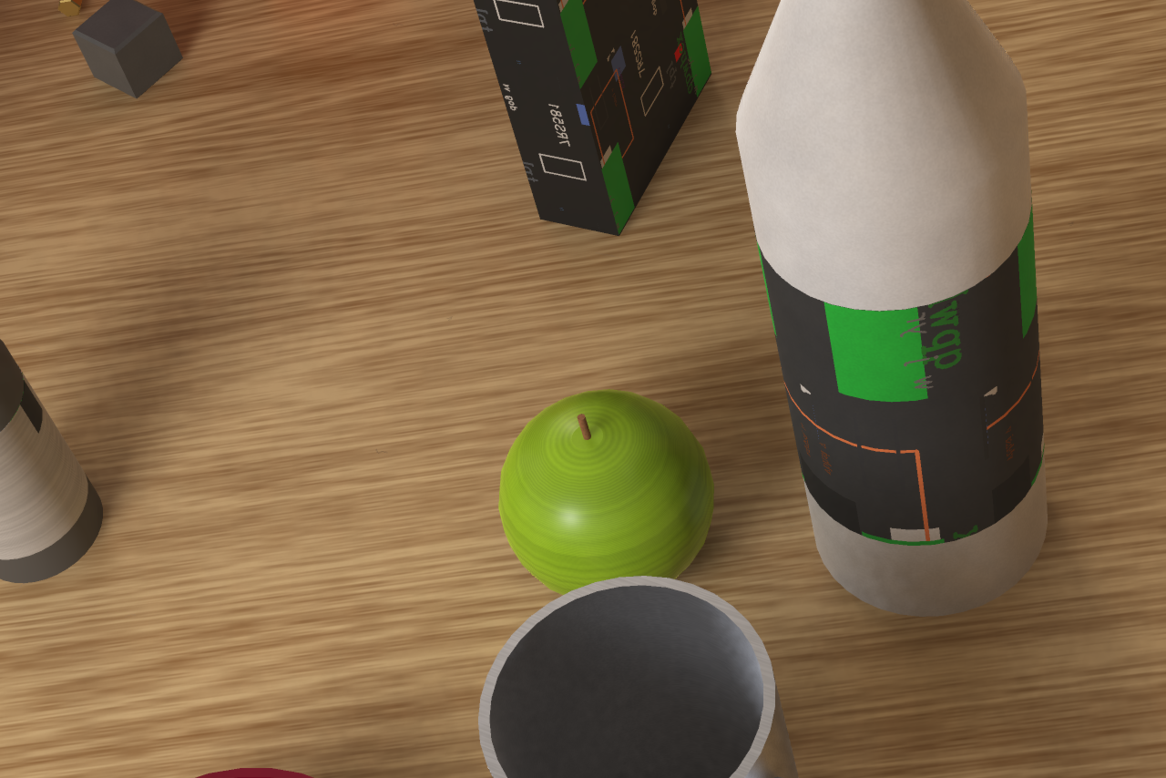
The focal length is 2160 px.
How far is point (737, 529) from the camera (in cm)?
72.1
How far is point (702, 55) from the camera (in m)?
0.847
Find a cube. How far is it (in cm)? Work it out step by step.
Location: (127, 46)
Opposite edges: (98, 10), (158, 79)
Size in the image = √((158 - 98)² + (79 - 10)²) = 91 px
Actual size ≈ 3.8 cm
Distance = focal length × actual size / size in the image = 2160 × 3.8 / 91 = 90.2 cm
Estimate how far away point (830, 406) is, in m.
0.616
